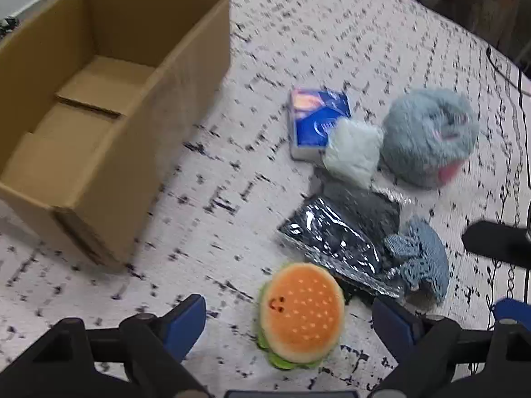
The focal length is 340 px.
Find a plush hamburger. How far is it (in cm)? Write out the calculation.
Position in the image: (302, 316)
Opposite edges: (301, 262), (301, 366)
Apparent size = 366 - 262 = 104 px
Physical size ~ 5.8 cm
Depth = focal length * physical size / apparent size = 340 * 5.8 / 104 = 19.0 cm
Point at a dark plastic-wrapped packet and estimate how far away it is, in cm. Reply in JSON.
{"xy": [339, 234], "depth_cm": 20.2}
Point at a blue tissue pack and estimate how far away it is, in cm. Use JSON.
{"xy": [317, 119], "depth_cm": 25.3}
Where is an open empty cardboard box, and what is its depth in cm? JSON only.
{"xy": [81, 106], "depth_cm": 23.8}
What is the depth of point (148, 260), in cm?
20.1
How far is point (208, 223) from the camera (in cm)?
21.9
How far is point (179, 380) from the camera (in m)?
0.065
